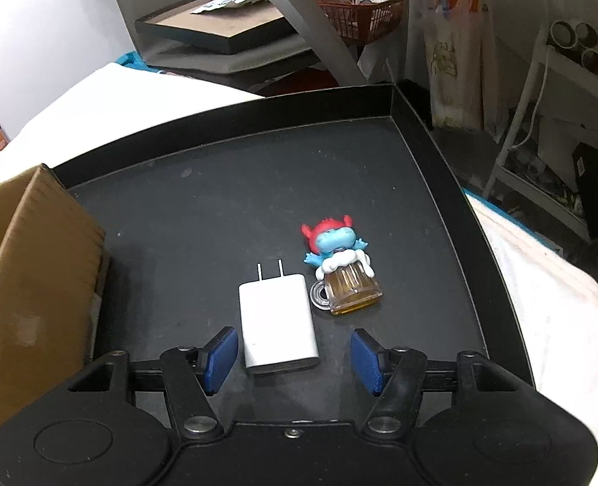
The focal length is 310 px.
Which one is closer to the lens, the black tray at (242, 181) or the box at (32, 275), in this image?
The box

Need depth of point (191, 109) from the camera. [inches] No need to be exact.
~12 inches

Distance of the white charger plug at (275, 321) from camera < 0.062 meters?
No

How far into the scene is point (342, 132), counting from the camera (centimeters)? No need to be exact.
~25 centimeters

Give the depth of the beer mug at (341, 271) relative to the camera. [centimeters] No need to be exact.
~16 centimeters

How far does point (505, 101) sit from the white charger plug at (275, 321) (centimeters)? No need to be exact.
~51 centimeters

